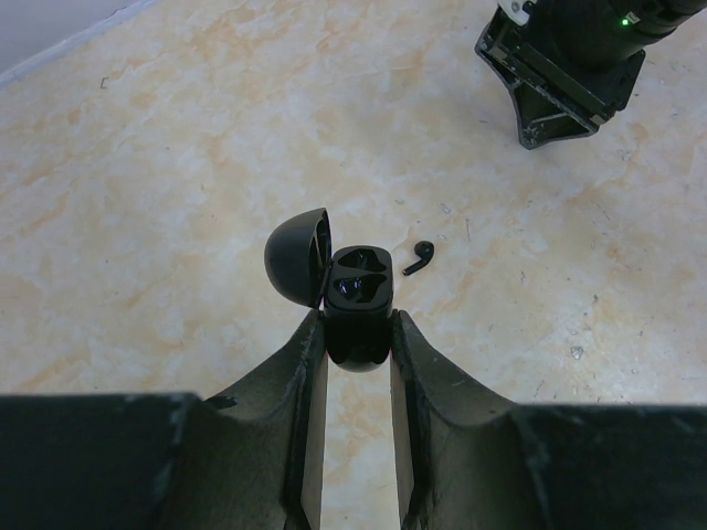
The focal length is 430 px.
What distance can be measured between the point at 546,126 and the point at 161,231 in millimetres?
329

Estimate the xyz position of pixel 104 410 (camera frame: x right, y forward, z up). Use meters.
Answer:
(-0.020, 0.034, -0.011)

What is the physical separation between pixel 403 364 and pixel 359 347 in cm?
1.9

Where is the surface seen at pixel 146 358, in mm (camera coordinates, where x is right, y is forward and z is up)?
(-170, 342, -74)

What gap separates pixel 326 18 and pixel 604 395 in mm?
424

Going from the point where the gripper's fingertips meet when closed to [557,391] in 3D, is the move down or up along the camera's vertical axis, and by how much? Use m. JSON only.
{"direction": "down", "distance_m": 0.069}

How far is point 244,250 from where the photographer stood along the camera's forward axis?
36.3 cm

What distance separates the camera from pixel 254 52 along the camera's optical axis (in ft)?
1.43

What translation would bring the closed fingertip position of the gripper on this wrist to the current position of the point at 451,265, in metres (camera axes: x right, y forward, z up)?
(0.071, 0.189, 0.019)

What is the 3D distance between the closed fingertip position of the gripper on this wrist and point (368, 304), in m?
0.03

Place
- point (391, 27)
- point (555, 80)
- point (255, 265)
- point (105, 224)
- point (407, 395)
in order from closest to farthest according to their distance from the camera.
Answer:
1. point (407, 395)
2. point (555, 80)
3. point (255, 265)
4. point (105, 224)
5. point (391, 27)

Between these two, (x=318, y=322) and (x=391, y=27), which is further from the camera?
(x=391, y=27)

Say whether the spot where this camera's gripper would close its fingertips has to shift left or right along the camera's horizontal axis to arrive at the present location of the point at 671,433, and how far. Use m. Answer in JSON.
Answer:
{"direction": "right", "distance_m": 0.023}

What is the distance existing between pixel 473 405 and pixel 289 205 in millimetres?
317

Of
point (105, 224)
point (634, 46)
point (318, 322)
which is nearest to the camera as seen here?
point (318, 322)

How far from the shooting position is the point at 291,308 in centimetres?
34.1

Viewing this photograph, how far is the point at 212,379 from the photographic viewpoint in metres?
0.33

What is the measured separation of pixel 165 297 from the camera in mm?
358

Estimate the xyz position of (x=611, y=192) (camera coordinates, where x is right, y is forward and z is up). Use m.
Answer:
(0.202, 0.342, 0.058)

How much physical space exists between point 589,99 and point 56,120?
0.48 metres

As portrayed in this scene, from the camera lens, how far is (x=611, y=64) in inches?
9.87

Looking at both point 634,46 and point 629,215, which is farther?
point 629,215

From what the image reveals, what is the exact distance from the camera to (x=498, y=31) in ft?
0.85

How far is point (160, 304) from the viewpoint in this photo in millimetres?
356

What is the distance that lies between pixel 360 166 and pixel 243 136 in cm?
11.7

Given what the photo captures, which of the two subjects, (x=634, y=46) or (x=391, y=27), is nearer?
(x=634, y=46)

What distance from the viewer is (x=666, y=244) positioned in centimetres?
32.4
